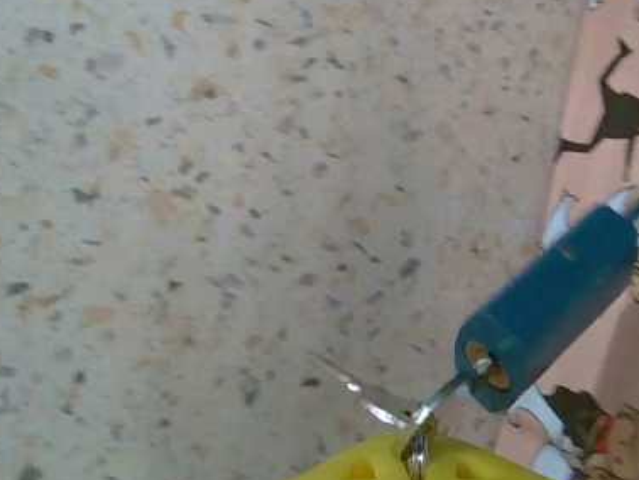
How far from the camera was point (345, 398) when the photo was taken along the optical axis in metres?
0.132

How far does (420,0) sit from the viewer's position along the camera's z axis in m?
0.124

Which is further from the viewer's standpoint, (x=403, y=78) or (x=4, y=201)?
(x=403, y=78)

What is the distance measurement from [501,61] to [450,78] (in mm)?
13

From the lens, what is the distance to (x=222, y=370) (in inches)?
4.79

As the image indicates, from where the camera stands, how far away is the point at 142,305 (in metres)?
0.115

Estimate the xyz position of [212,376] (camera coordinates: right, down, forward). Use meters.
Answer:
(-0.019, 0.024, 0.121)

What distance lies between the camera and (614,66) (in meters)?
0.129

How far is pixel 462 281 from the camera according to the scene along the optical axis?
138mm

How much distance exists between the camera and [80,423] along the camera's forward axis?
0.114 metres

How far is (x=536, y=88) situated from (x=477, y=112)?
16 mm

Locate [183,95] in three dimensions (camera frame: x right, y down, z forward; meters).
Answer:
(-0.022, -0.024, 0.112)

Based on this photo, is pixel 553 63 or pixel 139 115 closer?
pixel 139 115

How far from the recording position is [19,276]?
107mm

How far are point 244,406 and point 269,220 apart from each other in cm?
3.4

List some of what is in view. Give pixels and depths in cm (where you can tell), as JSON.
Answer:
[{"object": "padlock", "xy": [551, 305], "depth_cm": 7.9}, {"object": "key", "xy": [406, 413]}]

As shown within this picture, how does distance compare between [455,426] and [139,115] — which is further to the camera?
[455,426]
